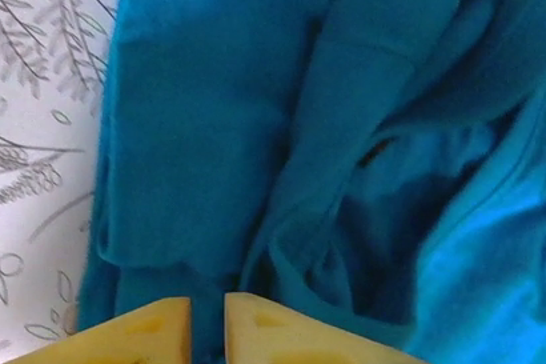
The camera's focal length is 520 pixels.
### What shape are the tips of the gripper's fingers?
They are wedge-like, with flat inner edges facing each other across a narrow gap.

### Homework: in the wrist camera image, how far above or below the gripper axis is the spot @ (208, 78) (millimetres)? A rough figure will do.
18 mm up.

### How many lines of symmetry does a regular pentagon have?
A regular pentagon has five lines of symmetry.

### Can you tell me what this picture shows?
Two yellow gripper fingers are in front of a folded and rumpled blue cloth item, which lies on a white surface printed with grey plant drawings.

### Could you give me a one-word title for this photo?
Fabric

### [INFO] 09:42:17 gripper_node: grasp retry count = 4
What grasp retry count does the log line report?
4 retries

